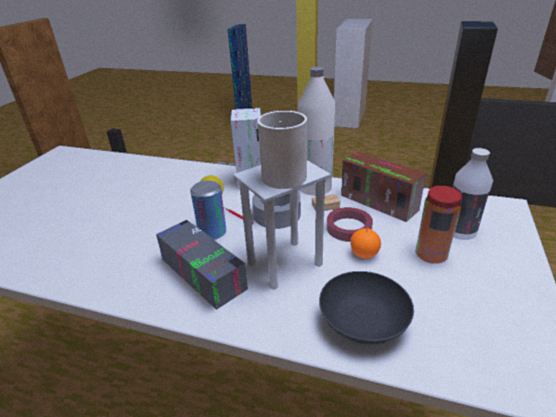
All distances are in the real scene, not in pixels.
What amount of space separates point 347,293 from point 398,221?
0.927 ft

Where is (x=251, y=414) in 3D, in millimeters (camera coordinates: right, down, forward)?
(-100, 782, 1521)

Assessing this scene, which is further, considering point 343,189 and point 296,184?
point 343,189

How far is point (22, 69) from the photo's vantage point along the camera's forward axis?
6.167ft

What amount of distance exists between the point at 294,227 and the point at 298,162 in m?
0.228

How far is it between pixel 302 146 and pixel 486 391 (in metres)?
0.450

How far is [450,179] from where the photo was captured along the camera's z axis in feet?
6.746

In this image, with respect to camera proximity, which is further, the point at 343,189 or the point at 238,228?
the point at 343,189

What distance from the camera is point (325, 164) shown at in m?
0.995

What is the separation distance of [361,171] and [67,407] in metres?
1.482

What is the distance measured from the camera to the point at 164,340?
182.5 centimetres

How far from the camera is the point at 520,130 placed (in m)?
2.389

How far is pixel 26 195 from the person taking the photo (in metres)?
1.102

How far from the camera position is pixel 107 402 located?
158.5 cm

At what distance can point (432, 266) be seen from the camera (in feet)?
2.623

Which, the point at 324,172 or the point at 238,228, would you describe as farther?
the point at 238,228

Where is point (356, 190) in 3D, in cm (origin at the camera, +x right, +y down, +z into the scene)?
(19.4, -4.5, 98.9)

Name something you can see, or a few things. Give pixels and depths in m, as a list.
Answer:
- bottle (318,126): 0.934 m
- can (209,208): 0.849 m
- box (382,185): 0.927 m
